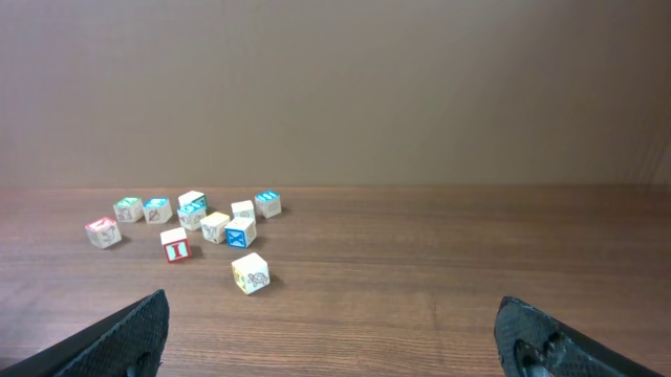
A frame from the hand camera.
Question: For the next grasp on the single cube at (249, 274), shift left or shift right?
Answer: In the photo, the single cube at (249, 274) is found to the left of the gripper.

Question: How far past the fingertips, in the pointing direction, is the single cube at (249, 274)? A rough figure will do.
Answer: Ignoring sideways offset, the single cube at (249, 274) is ahead of the fingertips along the approach axis by 224 mm.

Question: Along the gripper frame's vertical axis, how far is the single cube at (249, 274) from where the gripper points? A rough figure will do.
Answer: For the arm to point straight at the single cube at (249, 274), its up/down shift in the gripper's own frame is 169 mm down.

